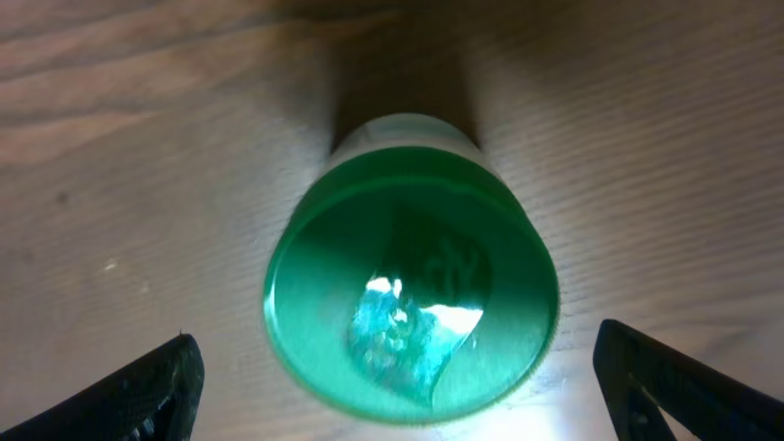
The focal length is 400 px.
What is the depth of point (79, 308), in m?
0.19
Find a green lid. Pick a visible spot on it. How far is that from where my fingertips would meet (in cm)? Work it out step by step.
Where the fingertips would meet: at (387, 364), depth ≈ 9.5 cm
Green lid: at (412, 283), depth ≈ 8.3 cm
Ahead = object depth - fingertip depth = 8.3 - 9.5 = -1.2 cm
Right of the fingertips ≈ 0.5 cm
Down from the fingertips ≈ -2.1 cm
Total distance = sqrt(ahead^2 + right^2 + down^2) = sqrt((-1.2)^2 + 0.5^2 + (-2.1)^2) = 2.5 cm
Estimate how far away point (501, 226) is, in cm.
8.0
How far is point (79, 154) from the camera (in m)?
0.16
